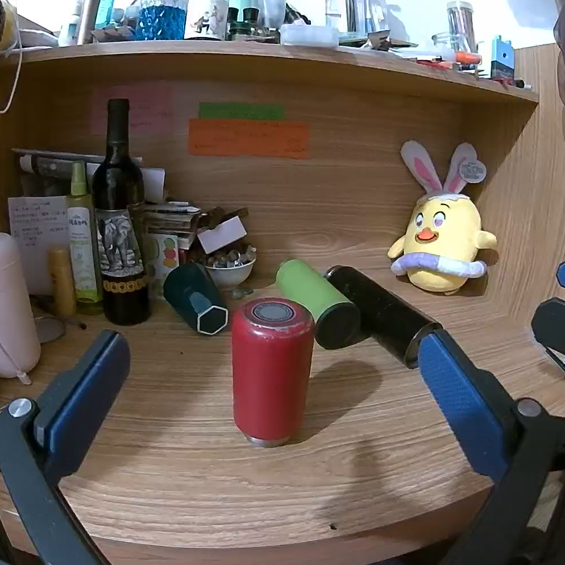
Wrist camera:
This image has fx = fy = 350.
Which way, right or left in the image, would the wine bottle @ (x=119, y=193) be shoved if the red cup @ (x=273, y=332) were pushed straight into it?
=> Left
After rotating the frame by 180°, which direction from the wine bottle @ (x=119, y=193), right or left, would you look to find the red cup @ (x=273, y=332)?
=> Left
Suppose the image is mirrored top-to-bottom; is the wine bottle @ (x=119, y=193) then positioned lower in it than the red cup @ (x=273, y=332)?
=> Yes
